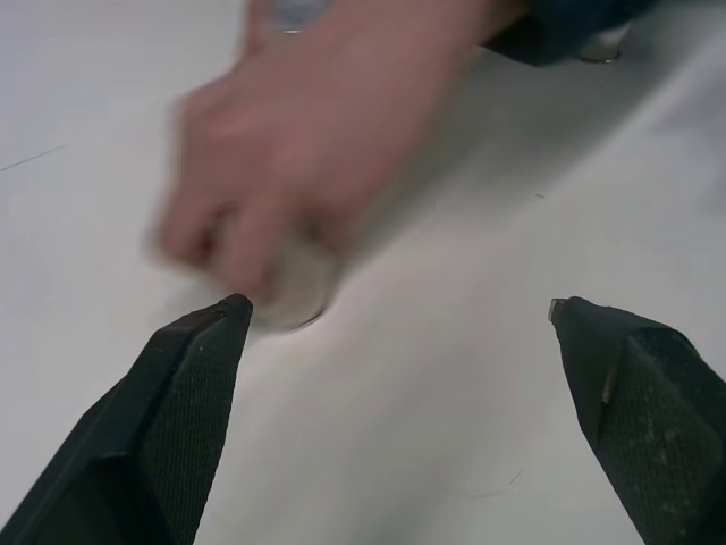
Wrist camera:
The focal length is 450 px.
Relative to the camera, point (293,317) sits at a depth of 9 inches.
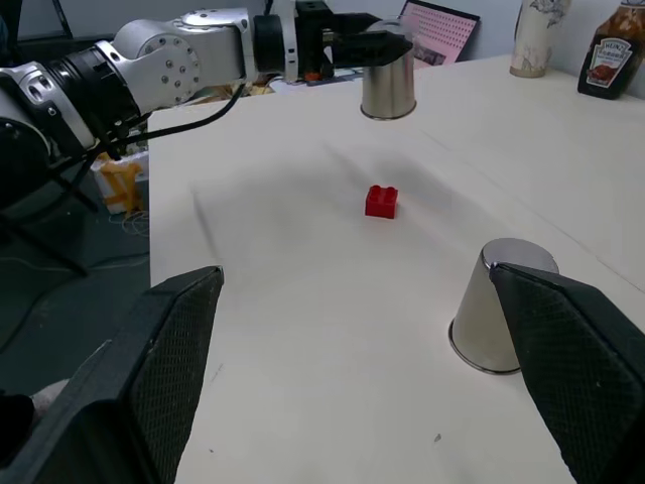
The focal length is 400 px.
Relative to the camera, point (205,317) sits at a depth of 4 inches.
